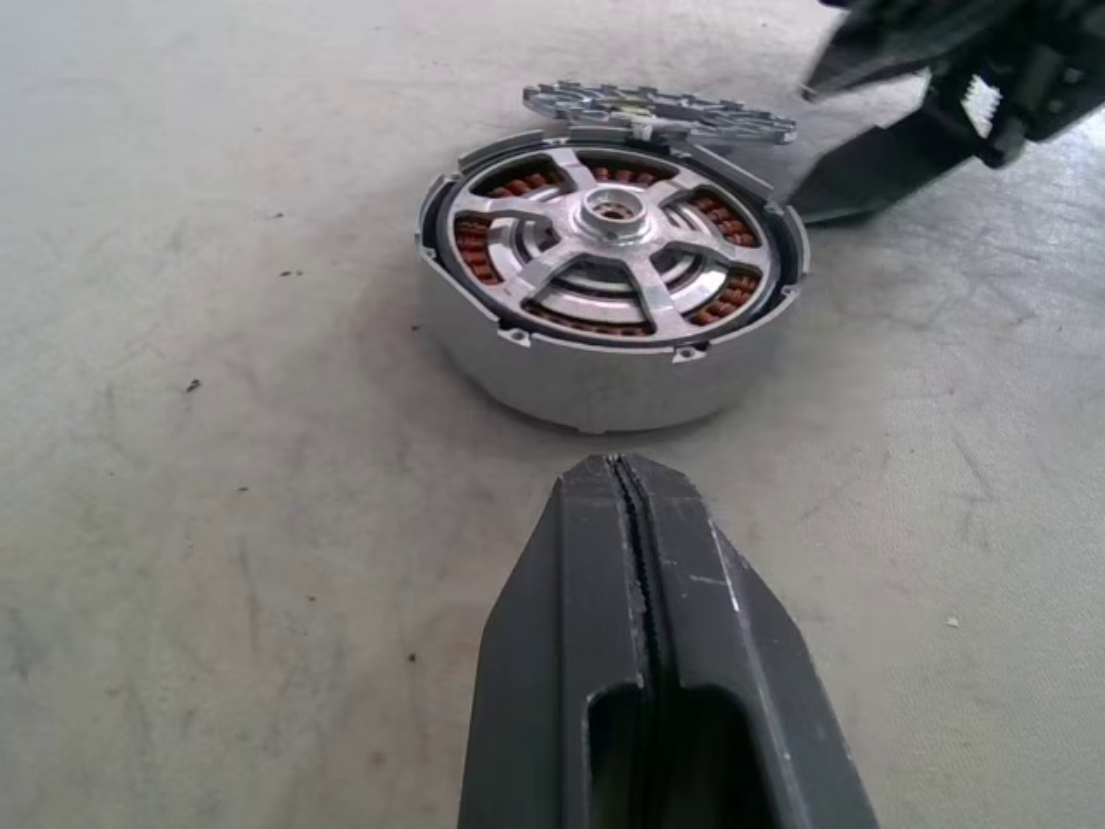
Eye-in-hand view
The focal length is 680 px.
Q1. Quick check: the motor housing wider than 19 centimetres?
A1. No.

